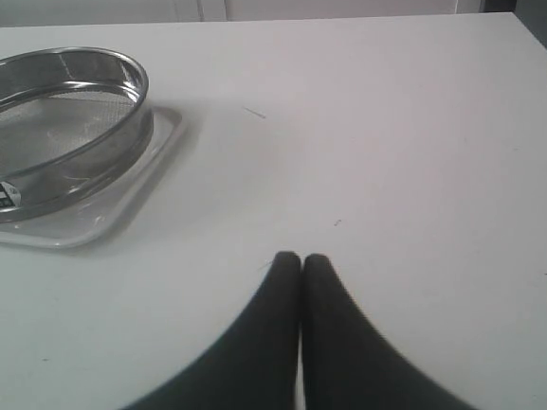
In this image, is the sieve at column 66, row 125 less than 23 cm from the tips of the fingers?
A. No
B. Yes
A
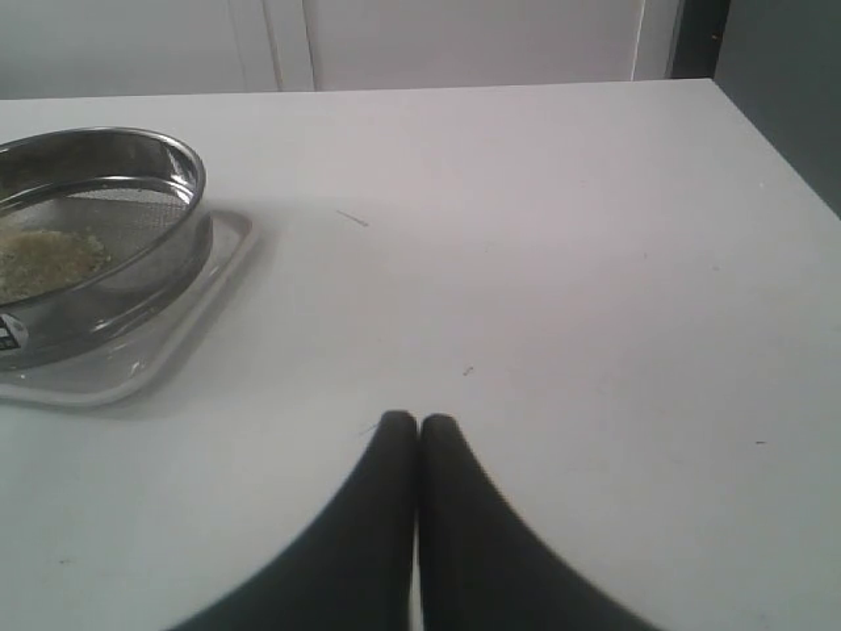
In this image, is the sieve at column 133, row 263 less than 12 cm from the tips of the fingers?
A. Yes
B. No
B
